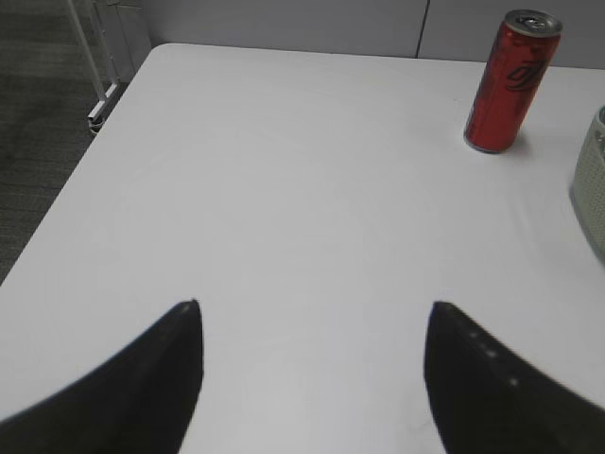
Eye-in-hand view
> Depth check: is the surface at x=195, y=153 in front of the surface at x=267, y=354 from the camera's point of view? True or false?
false
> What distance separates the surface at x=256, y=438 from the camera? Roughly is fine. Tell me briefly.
The surface at x=256, y=438 sits 33 centimeters from the camera.
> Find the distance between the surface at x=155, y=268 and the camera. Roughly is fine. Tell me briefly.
In camera coordinates, the surface at x=155, y=268 has a depth of 42 centimeters.
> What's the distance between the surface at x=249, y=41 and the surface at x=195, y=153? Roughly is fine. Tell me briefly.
The distance of the surface at x=249, y=41 from the surface at x=195, y=153 is about 24 centimeters.
